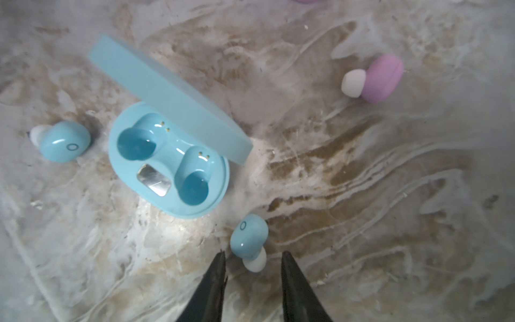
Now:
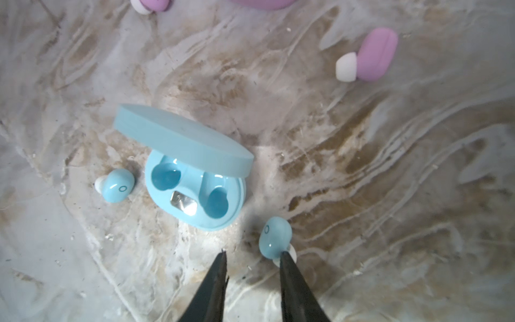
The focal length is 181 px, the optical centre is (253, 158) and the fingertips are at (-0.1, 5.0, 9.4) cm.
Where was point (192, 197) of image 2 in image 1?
[167, 175]
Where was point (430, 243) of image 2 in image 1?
[388, 262]
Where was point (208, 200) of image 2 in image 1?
[184, 182]
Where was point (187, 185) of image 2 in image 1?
[163, 161]
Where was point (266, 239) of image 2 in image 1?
[240, 237]
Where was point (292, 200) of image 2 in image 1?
[273, 201]
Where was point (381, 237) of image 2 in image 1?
[348, 251]
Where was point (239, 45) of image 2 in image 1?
[252, 25]
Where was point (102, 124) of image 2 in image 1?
[58, 60]
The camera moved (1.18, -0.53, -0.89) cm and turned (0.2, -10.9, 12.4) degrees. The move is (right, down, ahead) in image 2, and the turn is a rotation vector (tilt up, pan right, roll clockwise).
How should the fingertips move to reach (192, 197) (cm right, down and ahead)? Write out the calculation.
Match in image 1: (167, 175)
Lens distortion: small
Corrected for the turn = (167, 175) rotated by (-0.2, 10.9, -12.4) degrees = (211, 188)
Parallax in x = 211 - 192 = 19 px
Pixels from centre = 211 - 253 = -42 px
Depth = (focal length * move right - pixels from centre * move ahead) / parallax = (181 * 1.18 - (-42) * (-0.89)) / 19 = (213.58 - 37.38) / 19 = 176.2 / 19 = 9.3 cm
Right of the camera = (x - centre x) * depth / focal length = (192 - 253) * 9.3 / 181 = -3.1 cm
Down from the camera = (y - centre y) * depth / focal length = (197 - 158) * 9.3 / 181 = 2.0 cm
From the fingertips = (right, down, depth) - fingertips = (-3.1, 2.0, 9.3) - (-0.1, 5.0, 9.4) = (-3.0, -3.0, -0.1) cm
Between the fingers? no
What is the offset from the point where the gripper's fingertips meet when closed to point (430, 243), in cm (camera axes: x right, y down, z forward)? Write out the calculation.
Match in image 1: (388, 262)
Lens distortion: small
Corrected for the turn = (388, 262) rotated by (-0.2, 10.9, -12.4) degrees = (477, 242)
Parallax in x = 477 - 430 = 47 px
Pixels from centre = 477 - 253 = 224 px
Depth = (focal length * move right - pixels from centre * move ahead) / parallax = (181 * 1.18 - 224 * (-0.89)) / 47 = (213.58 - (-199.36)) / 47 = 412.94 / 47 = 8.8 cm
Right of the camera ≈ 8.7 cm
Down from the camera ≈ 3.8 cm
From the fingertips = (right, down, depth) - fingertips = (8.7, 3.8, 8.8) - (-0.1, 5.0, 9.4) = (8.8, -1.2, -0.6) cm
Between the fingers? no
